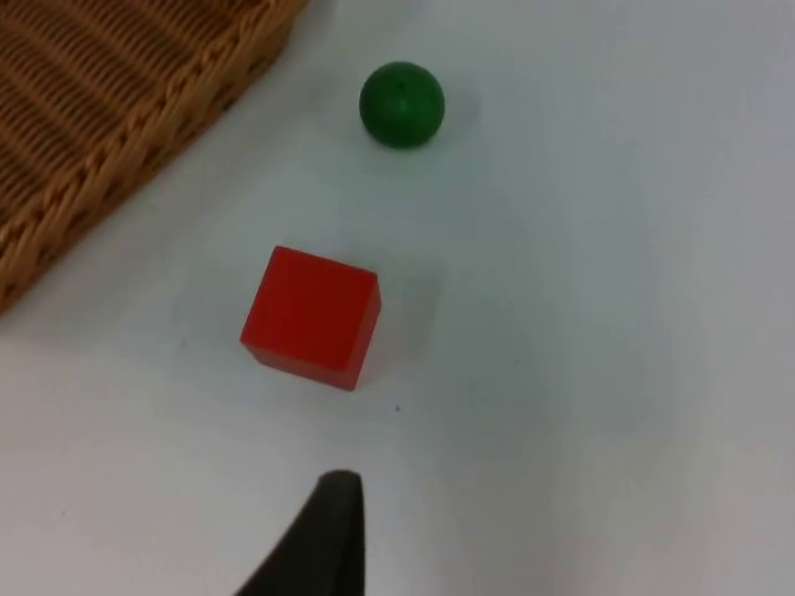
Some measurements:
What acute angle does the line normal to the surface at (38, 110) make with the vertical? Approximately 1°
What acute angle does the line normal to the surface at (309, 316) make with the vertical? Approximately 1°
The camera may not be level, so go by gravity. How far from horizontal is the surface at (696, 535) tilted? Approximately 0°
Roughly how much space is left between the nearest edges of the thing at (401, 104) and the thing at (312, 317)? Approximately 3 inches
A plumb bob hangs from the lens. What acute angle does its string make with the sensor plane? Approximately 71°
